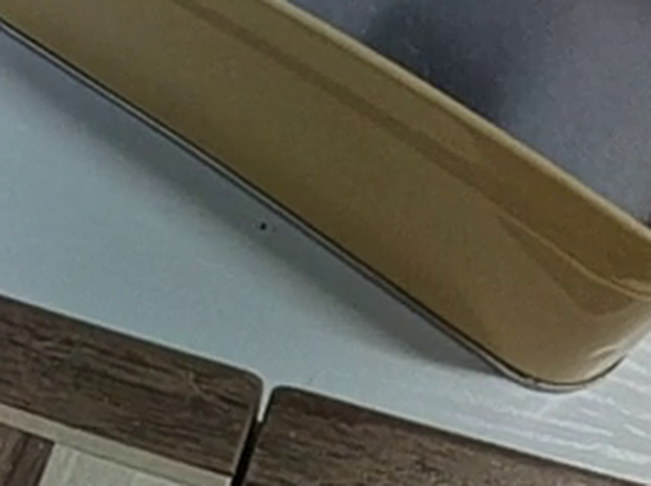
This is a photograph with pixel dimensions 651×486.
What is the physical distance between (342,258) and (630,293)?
0.064 metres

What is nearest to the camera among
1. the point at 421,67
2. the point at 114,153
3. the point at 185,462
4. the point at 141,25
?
the point at 185,462

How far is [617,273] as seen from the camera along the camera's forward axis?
12.3cm

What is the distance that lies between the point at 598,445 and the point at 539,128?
76 millimetres

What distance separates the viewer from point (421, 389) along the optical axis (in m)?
0.161

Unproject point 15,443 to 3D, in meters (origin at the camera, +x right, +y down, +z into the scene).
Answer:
(-0.047, 0.031, 0.120)

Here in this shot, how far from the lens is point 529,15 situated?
0.213 meters

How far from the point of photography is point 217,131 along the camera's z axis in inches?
6.60

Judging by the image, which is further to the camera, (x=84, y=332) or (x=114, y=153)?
(x=114, y=153)

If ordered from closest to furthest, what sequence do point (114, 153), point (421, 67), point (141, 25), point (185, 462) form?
point (185, 462), point (141, 25), point (114, 153), point (421, 67)

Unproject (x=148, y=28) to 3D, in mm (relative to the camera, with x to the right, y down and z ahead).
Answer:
(-33, -41, 153)

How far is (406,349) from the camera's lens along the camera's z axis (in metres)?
0.165

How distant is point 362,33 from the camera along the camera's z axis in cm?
20.2

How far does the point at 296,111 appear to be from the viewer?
14.4 cm

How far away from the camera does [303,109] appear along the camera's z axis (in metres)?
0.142

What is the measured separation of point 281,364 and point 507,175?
0.061m

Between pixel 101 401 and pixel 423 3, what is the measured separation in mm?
135

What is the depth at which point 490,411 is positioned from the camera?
0.526ft

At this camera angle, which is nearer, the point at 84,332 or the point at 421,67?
the point at 84,332

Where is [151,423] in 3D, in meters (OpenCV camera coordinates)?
(-0.027, 0.028, 0.125)

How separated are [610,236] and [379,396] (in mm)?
59

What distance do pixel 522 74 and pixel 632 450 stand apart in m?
0.094

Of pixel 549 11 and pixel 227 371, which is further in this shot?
pixel 549 11
